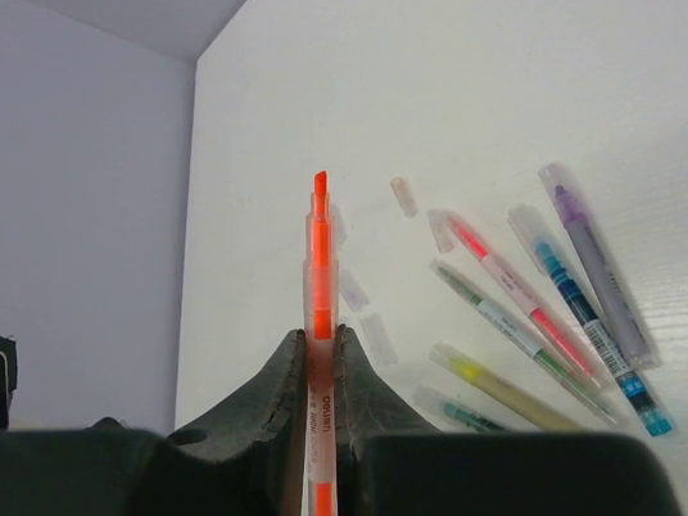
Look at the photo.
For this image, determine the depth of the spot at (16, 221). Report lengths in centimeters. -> Estimated at 64.5 cm.
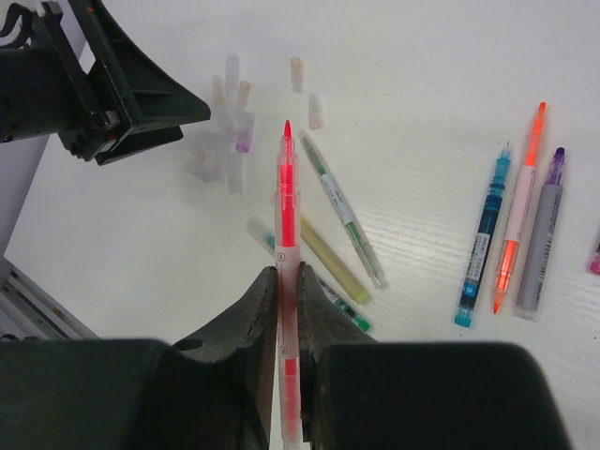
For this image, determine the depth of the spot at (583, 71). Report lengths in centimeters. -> Estimated at 22.7 cm.
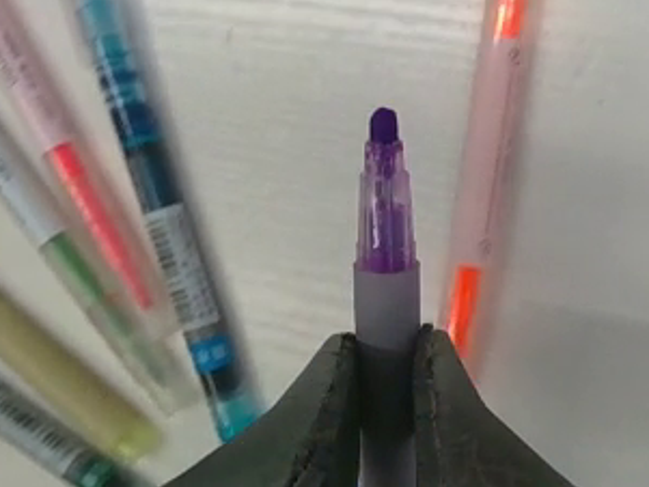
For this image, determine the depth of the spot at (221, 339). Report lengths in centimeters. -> Estimated at 20.8 cm.
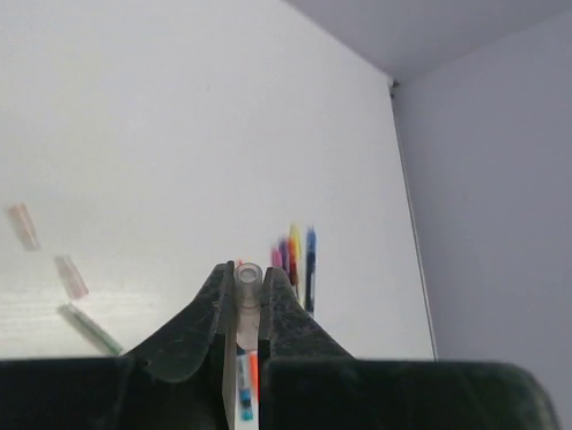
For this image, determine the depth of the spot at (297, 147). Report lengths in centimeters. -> Estimated at 59.1 cm.
